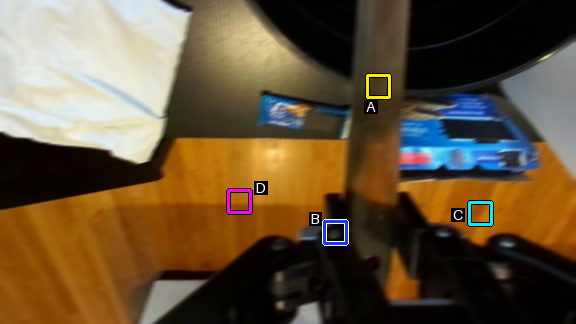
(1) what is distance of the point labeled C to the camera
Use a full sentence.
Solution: Along the camera's viewing axis, the point labeled C is 179.9cm out.
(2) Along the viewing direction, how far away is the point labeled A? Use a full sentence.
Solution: In camera coordinates, the point labeled A has a depth of 15.6cm.
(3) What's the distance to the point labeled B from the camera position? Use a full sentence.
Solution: The camera sees the point labeled B at a depth of 12.8cm.
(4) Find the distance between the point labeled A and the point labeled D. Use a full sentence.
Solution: The segment joining the point labeled A and the point labeled D has a length of 155.4cm.
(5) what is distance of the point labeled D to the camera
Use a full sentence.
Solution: The z-distance from the camera to the point labeled D is 167.6cm.
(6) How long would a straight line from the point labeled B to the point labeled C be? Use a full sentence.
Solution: The point labeled B and the point labeled C are 192.0cm apart.
